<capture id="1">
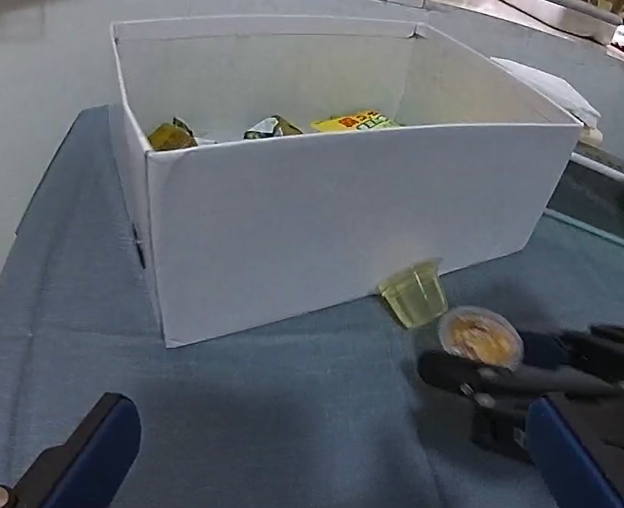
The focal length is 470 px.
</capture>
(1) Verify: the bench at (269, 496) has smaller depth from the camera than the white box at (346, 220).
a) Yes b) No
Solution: a
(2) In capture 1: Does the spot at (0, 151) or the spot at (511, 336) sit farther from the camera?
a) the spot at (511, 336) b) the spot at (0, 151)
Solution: b
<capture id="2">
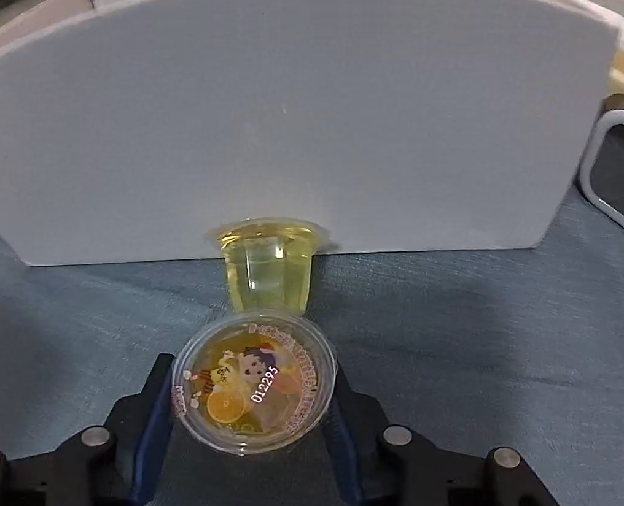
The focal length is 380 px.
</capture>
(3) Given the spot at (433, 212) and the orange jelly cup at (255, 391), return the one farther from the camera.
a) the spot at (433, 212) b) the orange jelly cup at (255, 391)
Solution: a
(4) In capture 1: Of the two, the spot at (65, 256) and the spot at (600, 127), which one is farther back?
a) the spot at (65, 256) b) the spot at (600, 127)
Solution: b
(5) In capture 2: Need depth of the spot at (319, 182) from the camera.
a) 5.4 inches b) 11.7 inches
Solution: a
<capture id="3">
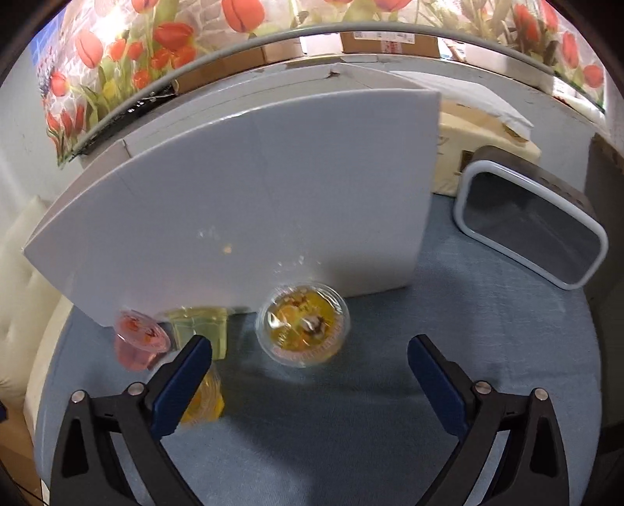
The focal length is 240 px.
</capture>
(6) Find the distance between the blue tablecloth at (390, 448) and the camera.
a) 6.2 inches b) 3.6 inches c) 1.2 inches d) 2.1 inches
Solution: b
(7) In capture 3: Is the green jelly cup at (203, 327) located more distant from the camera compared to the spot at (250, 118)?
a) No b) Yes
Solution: b
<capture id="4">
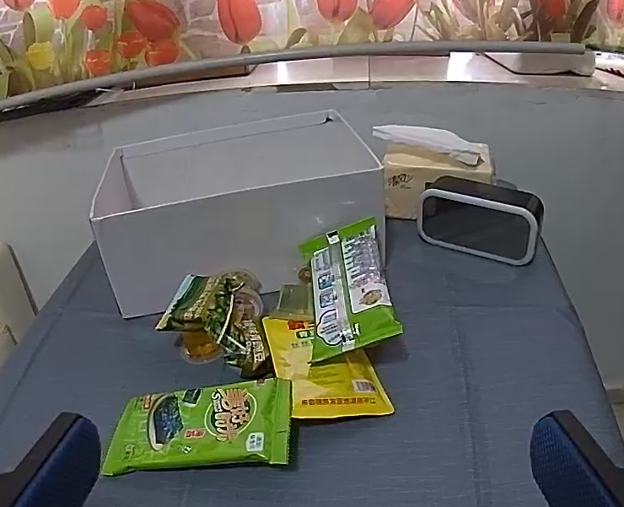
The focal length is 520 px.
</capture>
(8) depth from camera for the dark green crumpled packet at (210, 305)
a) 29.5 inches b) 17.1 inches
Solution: b
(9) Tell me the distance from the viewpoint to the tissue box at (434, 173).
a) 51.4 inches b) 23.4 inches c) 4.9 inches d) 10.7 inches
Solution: b
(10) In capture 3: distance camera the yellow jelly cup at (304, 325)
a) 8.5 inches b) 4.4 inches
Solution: b
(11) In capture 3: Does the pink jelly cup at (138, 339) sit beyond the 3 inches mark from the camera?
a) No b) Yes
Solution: b
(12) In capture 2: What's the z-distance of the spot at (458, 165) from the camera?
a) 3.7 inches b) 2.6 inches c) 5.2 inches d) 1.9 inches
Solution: c
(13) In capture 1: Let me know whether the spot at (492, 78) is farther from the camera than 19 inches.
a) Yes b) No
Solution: b
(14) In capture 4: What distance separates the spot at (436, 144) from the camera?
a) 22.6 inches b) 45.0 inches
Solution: a
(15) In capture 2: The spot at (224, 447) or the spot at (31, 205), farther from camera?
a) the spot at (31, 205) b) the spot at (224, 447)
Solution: a
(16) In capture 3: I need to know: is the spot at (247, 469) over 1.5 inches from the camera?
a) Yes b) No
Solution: a
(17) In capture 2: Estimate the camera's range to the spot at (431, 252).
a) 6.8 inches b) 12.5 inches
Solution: a
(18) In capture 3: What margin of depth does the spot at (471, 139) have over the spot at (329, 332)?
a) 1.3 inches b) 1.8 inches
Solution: a
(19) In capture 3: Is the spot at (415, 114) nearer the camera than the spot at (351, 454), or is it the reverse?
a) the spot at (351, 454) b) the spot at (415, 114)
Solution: b
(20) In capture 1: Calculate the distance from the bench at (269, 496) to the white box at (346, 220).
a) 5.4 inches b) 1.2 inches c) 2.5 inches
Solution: a
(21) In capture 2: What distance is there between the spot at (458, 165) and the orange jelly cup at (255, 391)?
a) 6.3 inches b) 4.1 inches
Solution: b
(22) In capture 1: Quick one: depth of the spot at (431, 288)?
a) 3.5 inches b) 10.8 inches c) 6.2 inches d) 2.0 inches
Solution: b
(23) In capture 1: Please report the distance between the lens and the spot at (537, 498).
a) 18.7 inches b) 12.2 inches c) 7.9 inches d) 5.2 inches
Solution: c
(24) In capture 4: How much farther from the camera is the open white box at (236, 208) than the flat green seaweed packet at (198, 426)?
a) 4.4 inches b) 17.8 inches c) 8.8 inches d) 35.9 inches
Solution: a
